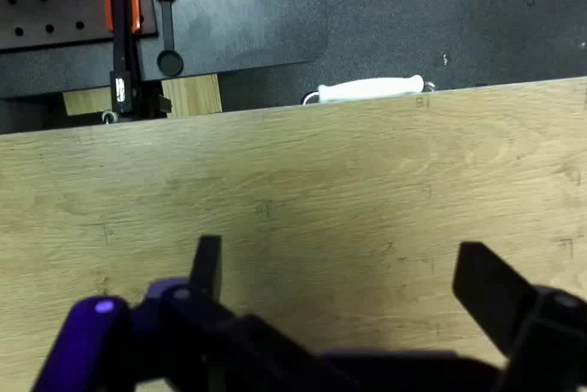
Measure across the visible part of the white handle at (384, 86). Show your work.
Actual size ~ 9.1 cm
Edges: (318, 93), (423, 83)
Apparent size = sqrt((423 - 318)**2 + (93 - 83)**2) = 105 px
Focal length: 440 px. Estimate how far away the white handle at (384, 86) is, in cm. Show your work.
Distance from the camera = focal length * actual size / apparent size = 440 * 9.1 / 105 = 38.1 cm
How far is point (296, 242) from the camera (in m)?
0.357
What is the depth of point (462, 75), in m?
1.243
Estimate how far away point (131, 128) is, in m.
0.327
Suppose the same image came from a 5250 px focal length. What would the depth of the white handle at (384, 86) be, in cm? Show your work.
Distance from the camera = focal length * actual size / apparent size = 5250 * 9.1 / 105 = 455.0 cm
